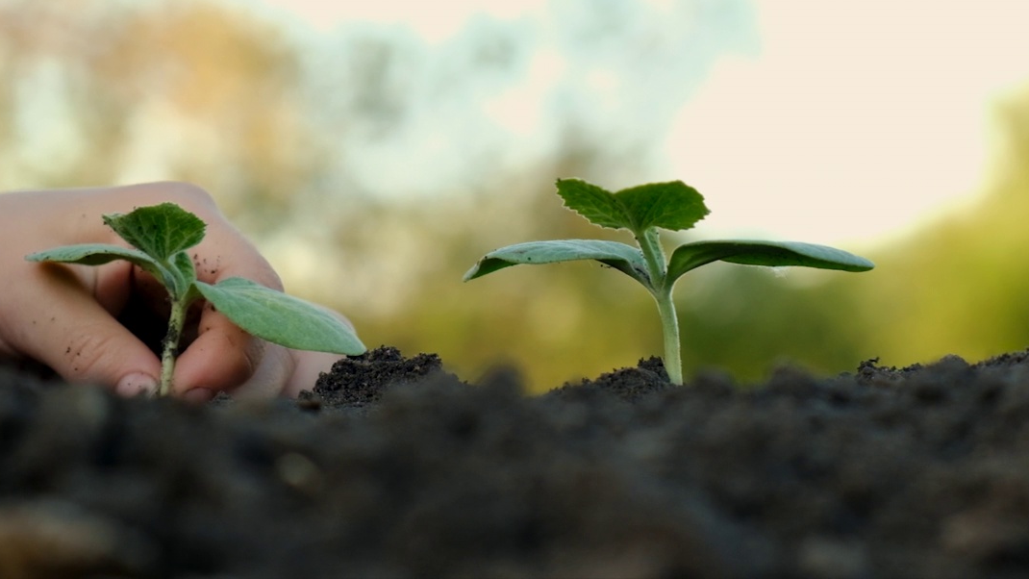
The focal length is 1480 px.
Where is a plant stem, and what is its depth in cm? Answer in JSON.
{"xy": [664, 302], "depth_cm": 38.9}
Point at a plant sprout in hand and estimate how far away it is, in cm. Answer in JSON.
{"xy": [186, 289], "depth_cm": 39.3}
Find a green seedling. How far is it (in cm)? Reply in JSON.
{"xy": [651, 249], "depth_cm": 38.1}
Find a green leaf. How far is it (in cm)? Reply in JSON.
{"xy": [763, 255], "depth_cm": 38.3}
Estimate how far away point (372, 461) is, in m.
0.256
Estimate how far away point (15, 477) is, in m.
0.257
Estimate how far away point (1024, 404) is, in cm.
29.4
